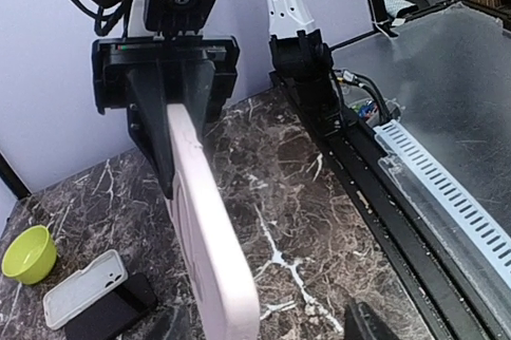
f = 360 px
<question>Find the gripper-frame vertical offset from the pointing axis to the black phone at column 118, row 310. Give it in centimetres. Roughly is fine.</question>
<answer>The up/down offset of the black phone at column 118, row 310 from the tool axis, in gripper coordinates, is 29 centimetres down.</answer>
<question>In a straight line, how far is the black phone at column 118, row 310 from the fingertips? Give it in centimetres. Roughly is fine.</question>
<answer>The separation between the fingertips and the black phone at column 118, row 310 measures 40 centimetres.</answer>
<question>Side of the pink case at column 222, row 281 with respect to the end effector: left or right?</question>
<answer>The pink case at column 222, row 281 lies to the gripper's left.</answer>
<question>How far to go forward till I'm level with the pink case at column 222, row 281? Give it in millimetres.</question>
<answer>Looking down the gripper's axis, the fingertips are behind the pink case at column 222, row 281 by 18 millimetres.</answer>
